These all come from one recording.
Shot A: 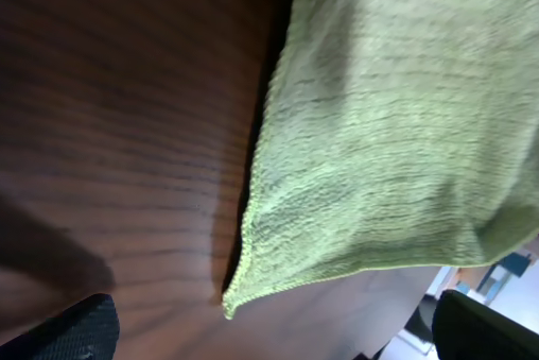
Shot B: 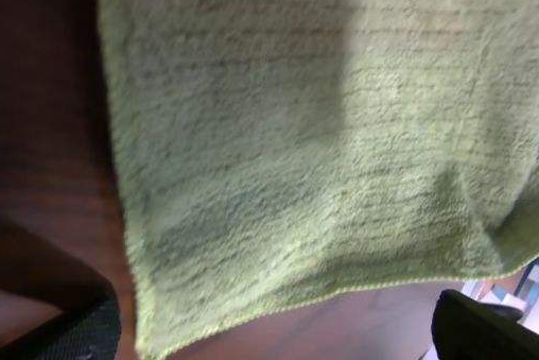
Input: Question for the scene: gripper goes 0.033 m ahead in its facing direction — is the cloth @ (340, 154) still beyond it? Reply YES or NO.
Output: YES
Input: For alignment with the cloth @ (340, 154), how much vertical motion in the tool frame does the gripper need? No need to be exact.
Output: up by 0.02 m
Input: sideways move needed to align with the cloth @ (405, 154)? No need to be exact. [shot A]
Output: right by 0.08 m
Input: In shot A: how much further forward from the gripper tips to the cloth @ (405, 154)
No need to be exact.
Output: about 0.11 m
